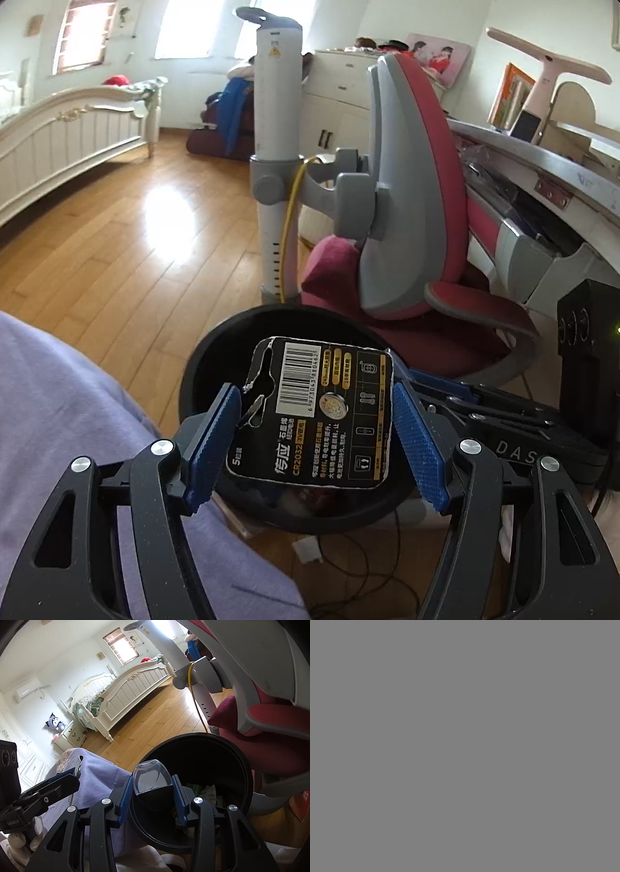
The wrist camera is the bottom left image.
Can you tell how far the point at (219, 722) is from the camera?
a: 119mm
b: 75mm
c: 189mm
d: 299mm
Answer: d
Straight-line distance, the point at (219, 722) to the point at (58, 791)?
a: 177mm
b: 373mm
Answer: b
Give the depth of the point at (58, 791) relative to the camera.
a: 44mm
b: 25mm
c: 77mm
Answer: c
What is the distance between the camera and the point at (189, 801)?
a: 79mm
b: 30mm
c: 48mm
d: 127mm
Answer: a
